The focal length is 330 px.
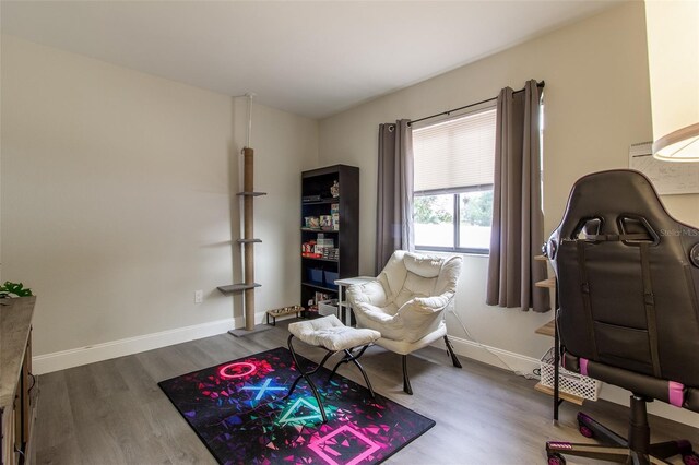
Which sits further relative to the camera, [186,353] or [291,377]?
[186,353]

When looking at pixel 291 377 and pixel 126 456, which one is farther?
pixel 291 377

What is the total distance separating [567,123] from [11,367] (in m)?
3.11

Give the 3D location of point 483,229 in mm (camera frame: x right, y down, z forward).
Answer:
(1153, -24, 2834)

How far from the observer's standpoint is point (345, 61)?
111 inches

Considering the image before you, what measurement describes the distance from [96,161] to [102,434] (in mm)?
2144

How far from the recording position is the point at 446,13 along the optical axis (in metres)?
2.18

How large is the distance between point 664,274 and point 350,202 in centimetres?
289

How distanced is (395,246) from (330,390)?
1532 mm

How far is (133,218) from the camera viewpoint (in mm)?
2992

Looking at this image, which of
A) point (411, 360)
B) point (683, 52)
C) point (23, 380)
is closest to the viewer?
point (683, 52)

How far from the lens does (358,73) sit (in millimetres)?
3053

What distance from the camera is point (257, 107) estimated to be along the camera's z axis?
12.5ft

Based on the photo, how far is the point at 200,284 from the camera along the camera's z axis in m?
3.40

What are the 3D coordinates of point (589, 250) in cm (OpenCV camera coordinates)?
(93, 7, 128)

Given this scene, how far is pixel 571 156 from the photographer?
2307mm

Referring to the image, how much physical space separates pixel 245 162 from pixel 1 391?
2.98 metres

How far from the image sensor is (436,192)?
312 cm

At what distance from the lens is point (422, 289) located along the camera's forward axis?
110 inches

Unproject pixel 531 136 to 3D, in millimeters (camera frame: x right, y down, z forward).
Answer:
(1331, -699, 2406)

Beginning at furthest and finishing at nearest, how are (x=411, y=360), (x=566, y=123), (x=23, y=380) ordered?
(x=411, y=360), (x=566, y=123), (x=23, y=380)

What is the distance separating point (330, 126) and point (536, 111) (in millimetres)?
2532
